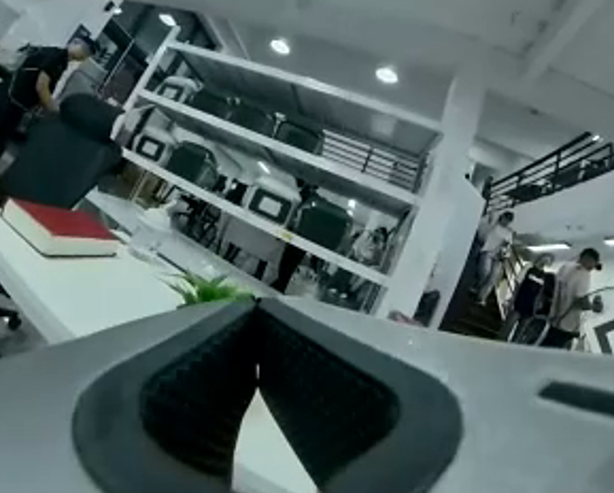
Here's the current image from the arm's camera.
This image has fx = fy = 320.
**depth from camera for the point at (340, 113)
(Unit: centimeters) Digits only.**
189.7

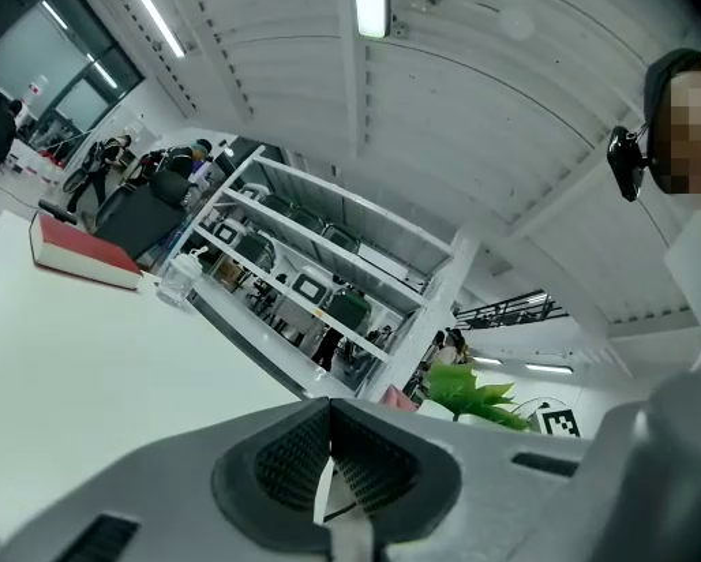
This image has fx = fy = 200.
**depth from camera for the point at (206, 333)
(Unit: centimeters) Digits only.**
47.4

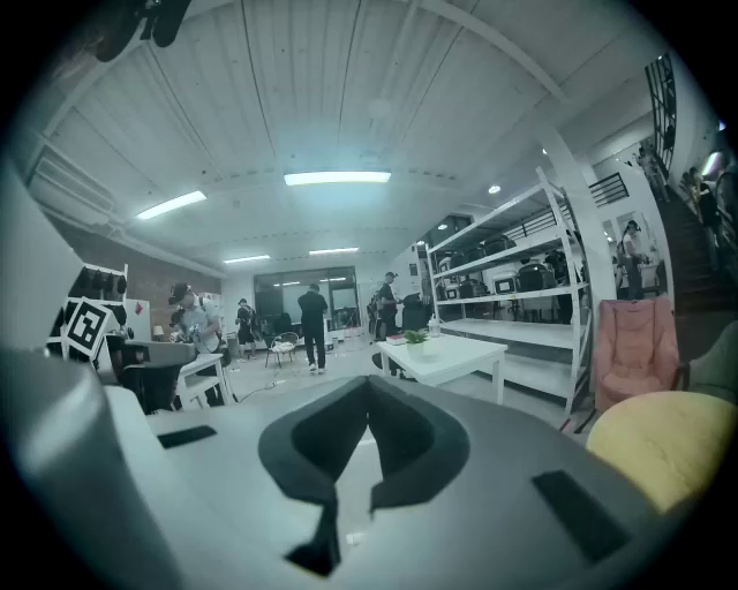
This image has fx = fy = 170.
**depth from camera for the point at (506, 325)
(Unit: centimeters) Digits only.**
175.4

